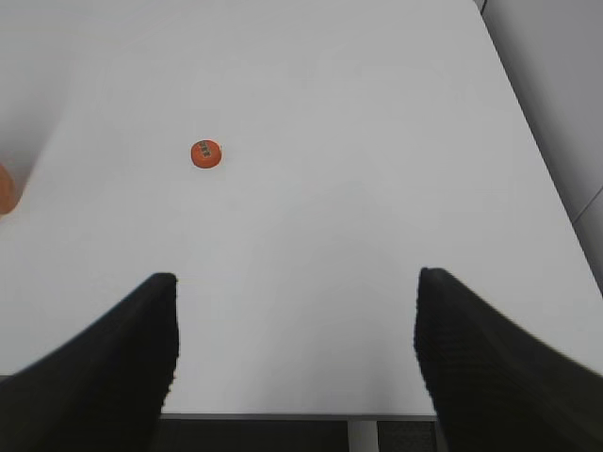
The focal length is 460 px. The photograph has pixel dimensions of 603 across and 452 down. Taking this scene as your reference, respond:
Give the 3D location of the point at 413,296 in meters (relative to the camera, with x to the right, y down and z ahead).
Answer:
(0.092, 0.074, 0.390)

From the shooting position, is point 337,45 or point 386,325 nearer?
point 386,325

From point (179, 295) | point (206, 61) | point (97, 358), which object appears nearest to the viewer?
point (97, 358)

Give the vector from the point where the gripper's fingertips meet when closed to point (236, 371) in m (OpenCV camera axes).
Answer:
(-0.049, 0.097, 0.226)

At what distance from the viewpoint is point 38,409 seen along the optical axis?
0.065 m

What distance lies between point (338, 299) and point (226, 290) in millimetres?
94

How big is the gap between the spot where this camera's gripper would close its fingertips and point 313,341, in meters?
0.255

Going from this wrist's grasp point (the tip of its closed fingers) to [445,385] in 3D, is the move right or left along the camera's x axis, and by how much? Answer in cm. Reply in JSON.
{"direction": "right", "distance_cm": 3.2}

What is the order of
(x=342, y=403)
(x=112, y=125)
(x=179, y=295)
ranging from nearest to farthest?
(x=342, y=403) < (x=179, y=295) < (x=112, y=125)

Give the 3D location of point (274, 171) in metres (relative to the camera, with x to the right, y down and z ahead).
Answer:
(-0.029, -0.037, 0.469)

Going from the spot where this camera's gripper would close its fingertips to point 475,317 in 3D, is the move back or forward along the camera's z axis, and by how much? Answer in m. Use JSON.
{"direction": "back", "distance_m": 0.030}

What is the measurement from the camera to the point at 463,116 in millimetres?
528

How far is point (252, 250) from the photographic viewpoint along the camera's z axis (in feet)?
1.352

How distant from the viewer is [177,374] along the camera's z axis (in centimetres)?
34.5

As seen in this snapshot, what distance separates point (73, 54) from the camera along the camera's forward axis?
0.574 meters

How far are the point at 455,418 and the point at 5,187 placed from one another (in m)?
0.445

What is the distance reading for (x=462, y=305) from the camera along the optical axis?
9.6cm

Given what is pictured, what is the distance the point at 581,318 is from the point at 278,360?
0.250 m

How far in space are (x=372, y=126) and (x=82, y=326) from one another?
344mm

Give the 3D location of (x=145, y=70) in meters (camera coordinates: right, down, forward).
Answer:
(-0.190, -0.166, 0.559)

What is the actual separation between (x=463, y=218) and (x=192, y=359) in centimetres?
27.2

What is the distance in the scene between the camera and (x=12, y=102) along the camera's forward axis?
51.8 cm

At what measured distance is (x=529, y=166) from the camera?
1.585ft

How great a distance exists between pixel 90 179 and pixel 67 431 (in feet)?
1.413

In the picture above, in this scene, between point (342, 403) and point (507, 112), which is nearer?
point (342, 403)

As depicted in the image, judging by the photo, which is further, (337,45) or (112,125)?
(337,45)

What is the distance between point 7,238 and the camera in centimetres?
41.1
